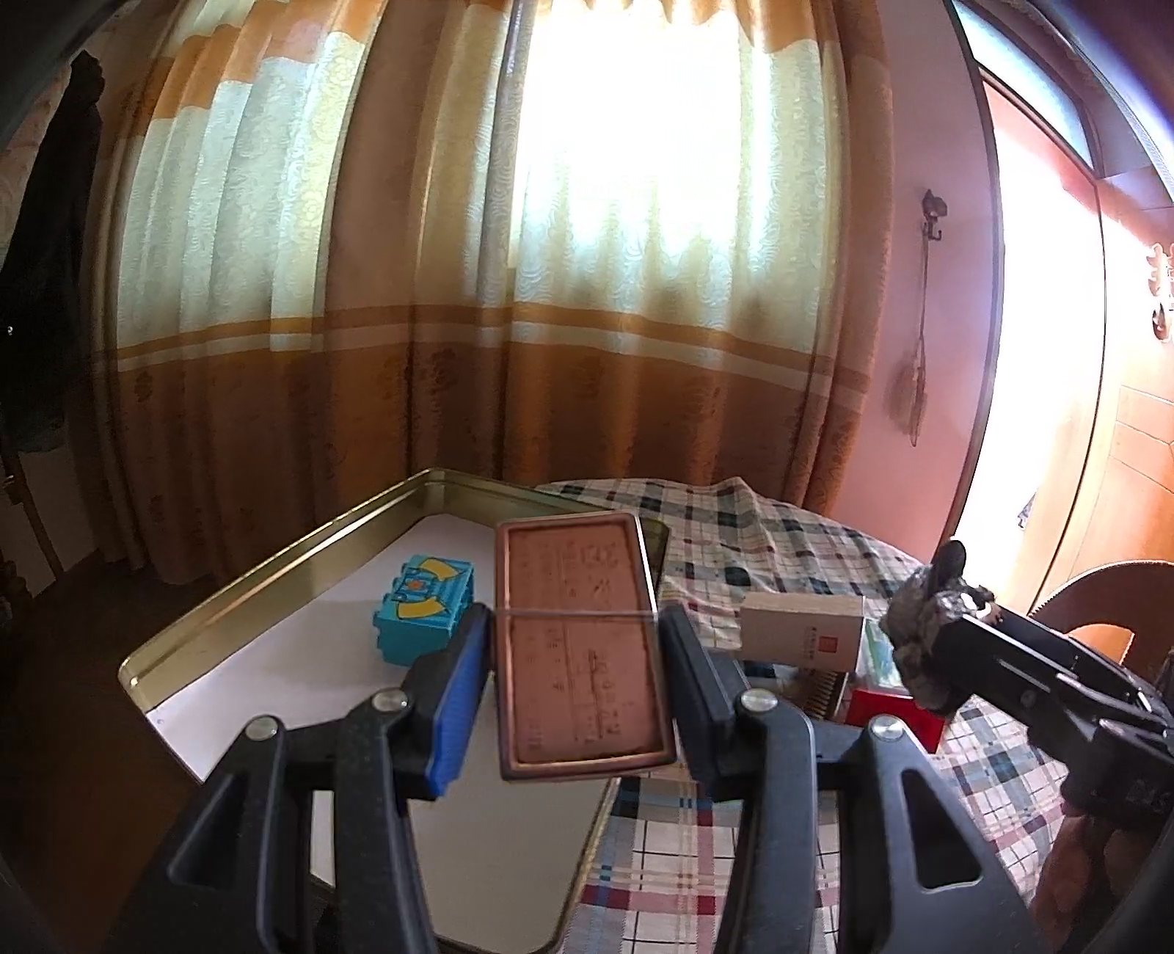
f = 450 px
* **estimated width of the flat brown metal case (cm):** 4.1
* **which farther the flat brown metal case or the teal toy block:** teal toy block
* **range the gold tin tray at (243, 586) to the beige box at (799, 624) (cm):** 30.2
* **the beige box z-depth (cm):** 22.9
